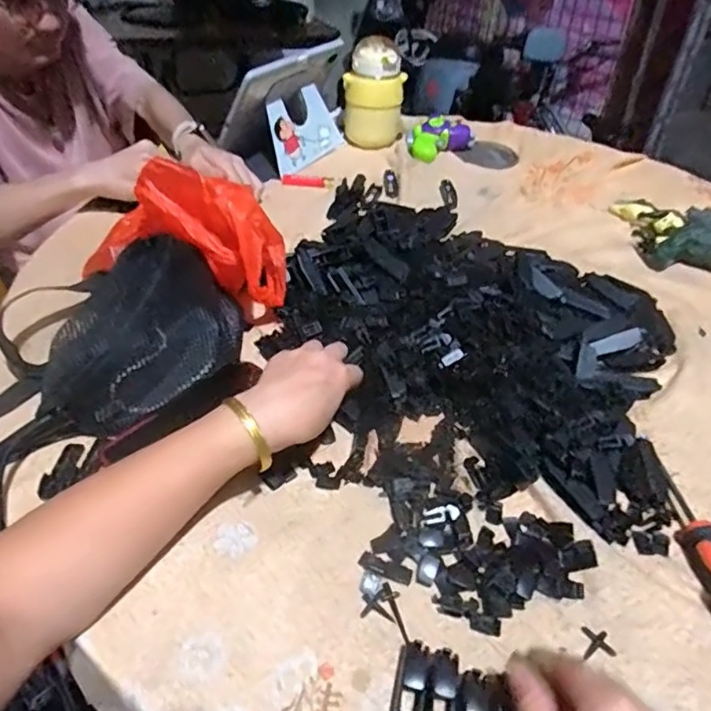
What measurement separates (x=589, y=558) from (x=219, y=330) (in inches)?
13.91

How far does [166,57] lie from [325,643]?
2075 mm

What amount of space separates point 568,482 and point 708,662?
14.2 centimetres

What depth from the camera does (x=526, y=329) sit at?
1.720 feet

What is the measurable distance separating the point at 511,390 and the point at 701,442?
192 mm

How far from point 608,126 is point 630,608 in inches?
91.03

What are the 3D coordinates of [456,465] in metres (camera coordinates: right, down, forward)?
(0.085, 0.093, 0.456)

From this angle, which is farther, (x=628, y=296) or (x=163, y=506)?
(x=628, y=296)

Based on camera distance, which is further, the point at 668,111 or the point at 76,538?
the point at 668,111

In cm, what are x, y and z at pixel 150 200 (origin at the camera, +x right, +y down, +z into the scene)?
(-19.7, -14.9, 51.6)

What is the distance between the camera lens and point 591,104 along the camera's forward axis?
2.198 m

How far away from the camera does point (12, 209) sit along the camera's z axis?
69.6 centimetres

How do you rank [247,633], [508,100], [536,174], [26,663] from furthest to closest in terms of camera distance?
1. [508,100]
2. [536,174]
3. [247,633]
4. [26,663]

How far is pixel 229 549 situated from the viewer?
39.2 cm

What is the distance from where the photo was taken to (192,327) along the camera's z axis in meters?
0.465

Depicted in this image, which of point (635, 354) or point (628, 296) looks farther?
point (628, 296)

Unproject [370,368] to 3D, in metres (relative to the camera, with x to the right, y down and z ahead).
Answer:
(0.014, 0.012, 0.496)

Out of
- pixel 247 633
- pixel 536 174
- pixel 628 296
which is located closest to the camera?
pixel 247 633

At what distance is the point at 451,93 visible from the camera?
218.6cm

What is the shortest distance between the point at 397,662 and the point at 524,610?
3.90 inches

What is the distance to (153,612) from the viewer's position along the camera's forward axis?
0.356 metres

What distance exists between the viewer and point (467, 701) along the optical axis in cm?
32.6

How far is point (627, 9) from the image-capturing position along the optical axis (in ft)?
6.407
